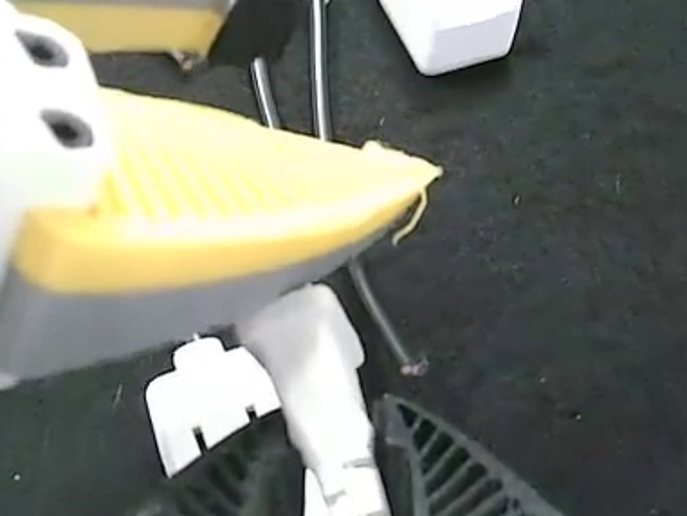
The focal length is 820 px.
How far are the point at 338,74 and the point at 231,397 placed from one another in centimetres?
10.5

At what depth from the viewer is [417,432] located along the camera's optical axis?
118 mm

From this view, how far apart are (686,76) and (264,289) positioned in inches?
7.47

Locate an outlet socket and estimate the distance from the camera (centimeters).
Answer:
(192, 397), 18.1 centimeters

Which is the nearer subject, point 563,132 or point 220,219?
point 220,219

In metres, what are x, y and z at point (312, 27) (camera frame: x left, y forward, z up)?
(0.009, 0.243, 0.066)

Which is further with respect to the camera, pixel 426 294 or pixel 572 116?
pixel 572 116

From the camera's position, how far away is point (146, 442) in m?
0.194

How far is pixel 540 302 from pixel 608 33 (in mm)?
94

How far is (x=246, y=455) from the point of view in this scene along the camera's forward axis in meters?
0.112

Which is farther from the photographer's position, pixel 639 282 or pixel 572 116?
pixel 572 116

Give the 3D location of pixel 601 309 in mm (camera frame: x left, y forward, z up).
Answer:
(-67, 210, -13)

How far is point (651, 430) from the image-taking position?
0.195 meters

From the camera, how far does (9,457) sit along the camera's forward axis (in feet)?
0.627

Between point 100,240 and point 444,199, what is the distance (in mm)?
152

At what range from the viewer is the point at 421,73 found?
238mm

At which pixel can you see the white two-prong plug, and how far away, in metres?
[303,343], 0.115 metres

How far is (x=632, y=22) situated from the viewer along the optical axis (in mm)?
252

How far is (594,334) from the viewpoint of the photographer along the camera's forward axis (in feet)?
0.678
